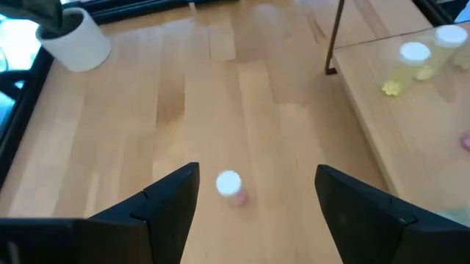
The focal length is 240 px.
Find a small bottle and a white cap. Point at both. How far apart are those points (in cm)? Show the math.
Small bottle: at (415, 52), depth ≈ 23.6 cm
White cap: at (229, 180), depth ≈ 24.9 cm
Offset in the image plane ≈ 22.8 cm
Depth offset = 24.9 − 23.6 = 1.3 cm
Straight-line distance = √(offset in the image plane² + depth offset²) = √(22.8² + 1.3²) = 22.8 cm
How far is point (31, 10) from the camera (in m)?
0.38
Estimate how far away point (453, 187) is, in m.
0.23
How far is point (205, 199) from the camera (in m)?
0.31
